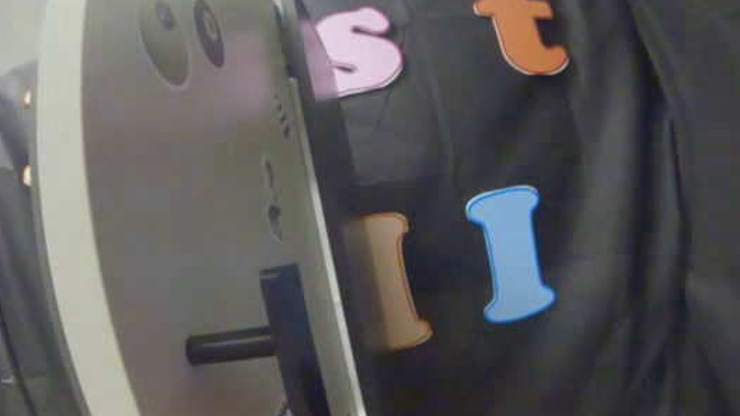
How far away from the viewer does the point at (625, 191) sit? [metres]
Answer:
0.939 m.
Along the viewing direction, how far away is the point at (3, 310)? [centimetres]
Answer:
89.8 cm.
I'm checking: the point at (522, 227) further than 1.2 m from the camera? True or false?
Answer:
False.
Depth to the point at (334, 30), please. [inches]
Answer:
38.6 in.
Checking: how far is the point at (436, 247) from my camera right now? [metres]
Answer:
0.944 m.
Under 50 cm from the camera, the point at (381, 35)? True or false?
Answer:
False.
